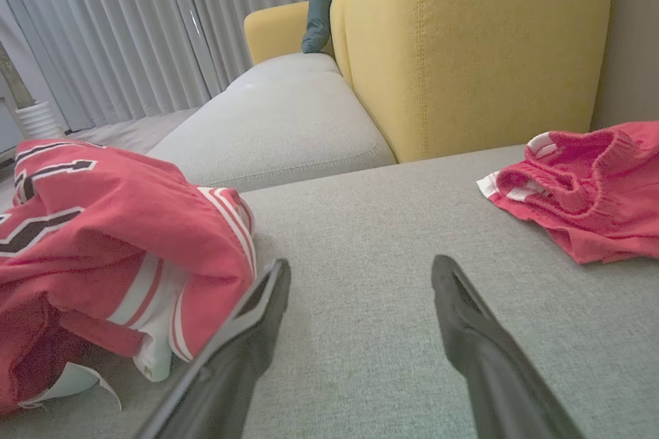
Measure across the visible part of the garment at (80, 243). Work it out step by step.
True span ≈ 14.3 cm
Endpoints: (64, 139), (103, 388)
Apparent span = sqrt((103 - 64)^2 + (388 - 139)^2) = 252 px
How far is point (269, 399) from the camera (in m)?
0.18
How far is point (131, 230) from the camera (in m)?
0.16
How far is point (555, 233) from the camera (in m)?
0.25
